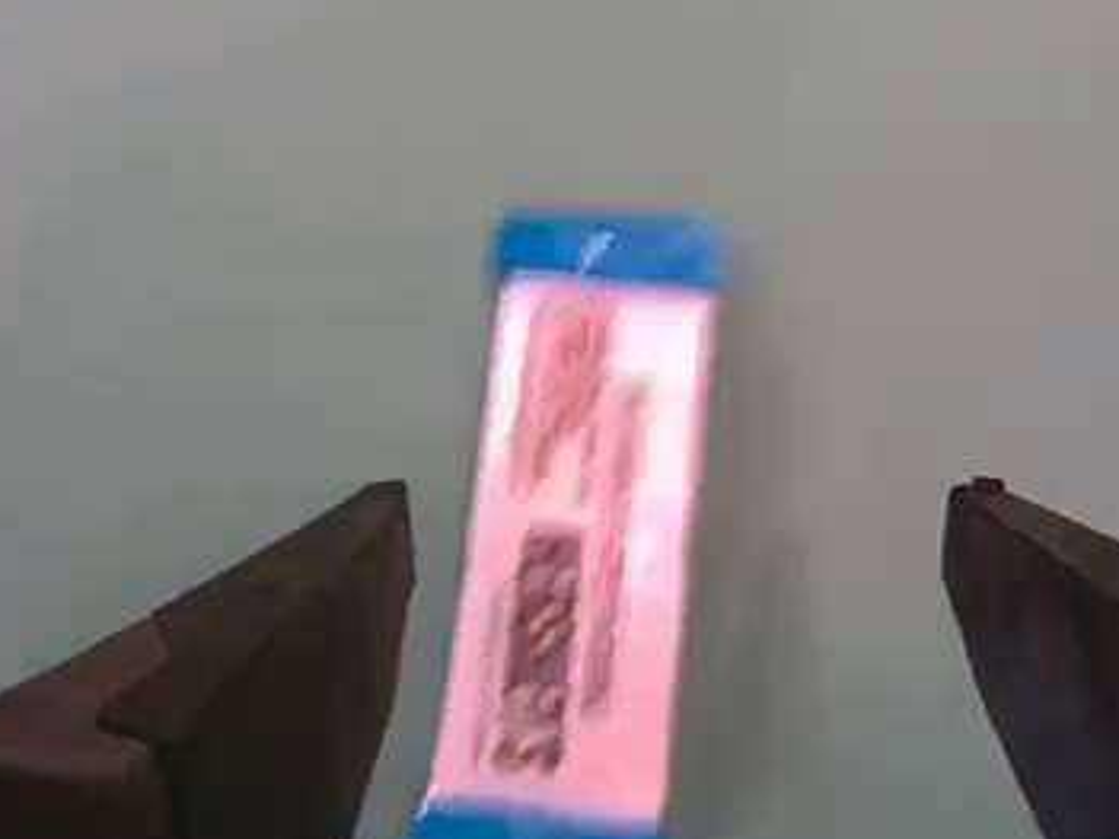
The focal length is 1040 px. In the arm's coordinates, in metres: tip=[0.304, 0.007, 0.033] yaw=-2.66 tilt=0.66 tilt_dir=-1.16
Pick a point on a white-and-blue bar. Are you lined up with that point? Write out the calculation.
White-and-blue bar: at (575, 547)
Where the gripper would land if lowered straight down: (652, 561)
Error right in the image ≈ -0.010 m
Error up in the image ≈ 0.002 m
Image right, in the arm's axes = (cos(yaw), sin(yaw)) = (cos(-2.66), sin(-2.66)) = (-0.886, -0.463)
Image up, in the arm's axes = (-sin(yaw), cos(yaw)) = (0.463, -0.886)
Move = error right × image right + error up × image up = -0.010 × (-0.886, -0.463) + 0.002 × (0.463, -0.886) = (0.010, 0.003) m
Target = tip + move = (0.304, 0.007) + (0.010, 0.003) = (0.314, 0.010) m
Distance to move = √(0.010² + 0.003²) = 0.010 m
Lined up (within 0.02 m)? 0.010 < 0.02, so yes
